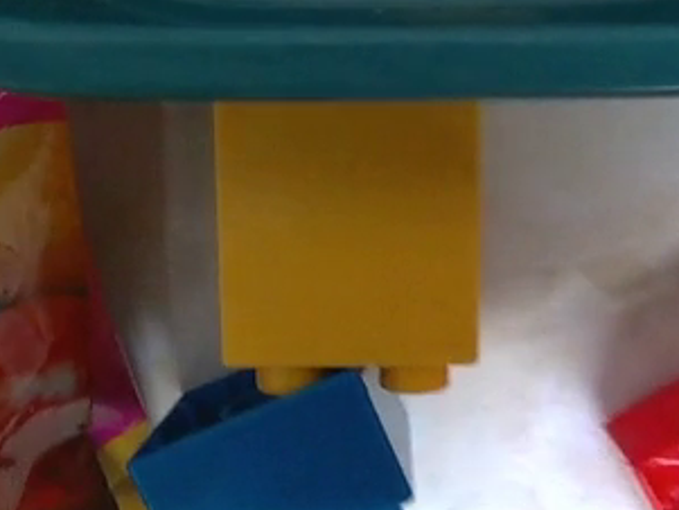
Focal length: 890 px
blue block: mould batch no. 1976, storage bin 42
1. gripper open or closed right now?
Can't tell from this photo, as no pair of jaws is clearly visible.
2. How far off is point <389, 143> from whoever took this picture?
Close to 10.5 cm.
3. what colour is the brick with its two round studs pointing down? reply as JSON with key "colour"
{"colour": "yellow-orange"}
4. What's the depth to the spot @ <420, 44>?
It's about 7.1 cm away.
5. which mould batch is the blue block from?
The blue block is from mould batch 1976.
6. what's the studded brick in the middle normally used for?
Building toy structures
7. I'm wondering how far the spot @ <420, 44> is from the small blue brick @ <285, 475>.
Around 6.2 cm, point to point.
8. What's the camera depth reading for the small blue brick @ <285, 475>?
That's 11.2 cm.
